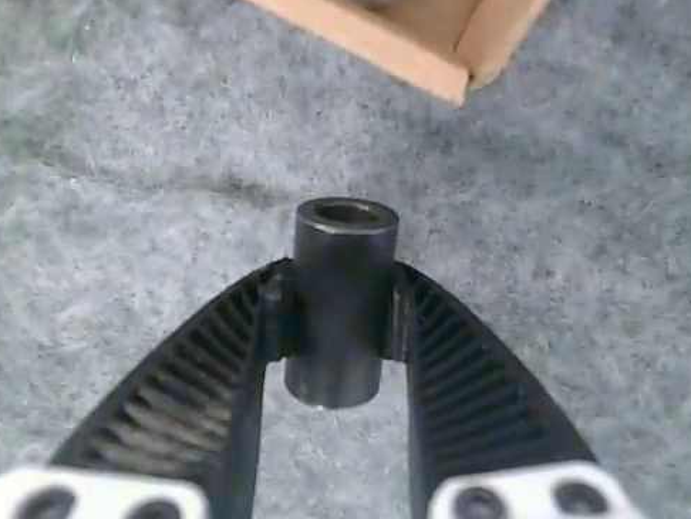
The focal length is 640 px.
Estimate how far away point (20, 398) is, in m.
0.163
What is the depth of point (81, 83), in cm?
15.1
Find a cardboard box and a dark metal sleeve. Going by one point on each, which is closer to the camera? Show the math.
Cardboard box: pixel (479, 10), depth ≈ 13.9 cm
Dark metal sleeve: pixel (344, 235), depth ≈ 11.6 cm
Depths: 11.6 < 13.9
Answer: dark metal sleeve
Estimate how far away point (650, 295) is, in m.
0.156
